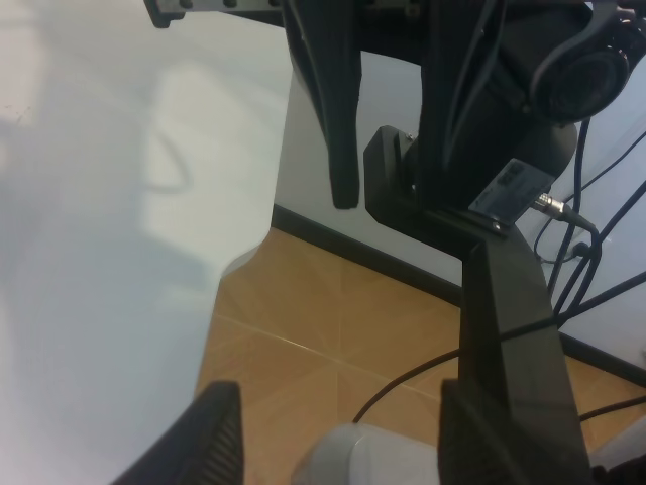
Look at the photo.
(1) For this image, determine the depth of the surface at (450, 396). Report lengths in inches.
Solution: 4.4 inches
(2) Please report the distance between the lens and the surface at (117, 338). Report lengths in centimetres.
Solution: 30.0 centimetres
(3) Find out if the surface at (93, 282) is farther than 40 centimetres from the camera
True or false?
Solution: false
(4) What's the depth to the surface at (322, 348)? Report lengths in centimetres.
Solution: 158.6 centimetres
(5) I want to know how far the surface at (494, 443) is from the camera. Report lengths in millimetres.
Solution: 93 millimetres
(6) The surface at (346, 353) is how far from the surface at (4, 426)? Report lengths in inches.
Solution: 55.2 inches
